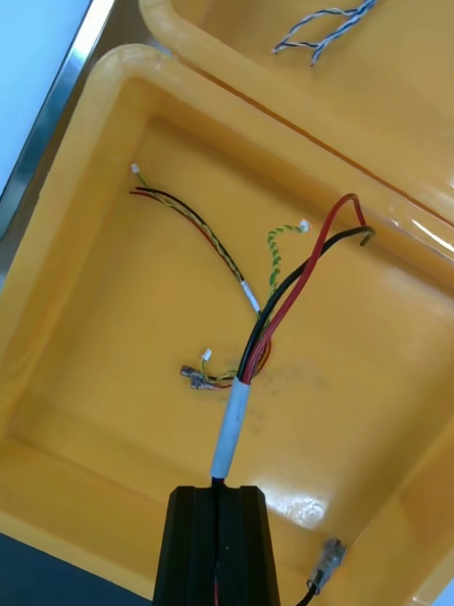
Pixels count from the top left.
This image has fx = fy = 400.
Depth reading at pixel [85, 158]?
a: 0.067 meters b: 0.117 meters c: 0.205 meters
-> c: 0.205 meters
Along the viewing direction, how far away is pixel [87, 324]?
a: 0.293 meters b: 0.066 meters c: 0.619 meters d: 0.139 meters
-> a: 0.293 meters
Find the depth of pixel [74, 468].
a: 0.597 meters b: 1.117 meters c: 0.171 meters d: 0.319 meters
-> d: 0.319 meters
Distance to pixel [295, 552] exceeds distance to pixel [185, 289] by how much?
a: 0.057 meters b: 0.035 meters c: 0.013 meters d: 0.021 meters
-> a: 0.057 meters
How far away does pixel [446, 186] sit from the point where this was shot?
a: 0.211 meters b: 0.421 meters c: 0.106 meters
-> a: 0.211 meters
What's the distance to pixel [357, 390] from the camera position?
a: 0.029 meters b: 0.064 meters c: 0.307 meters d: 0.140 meters
-> c: 0.307 meters
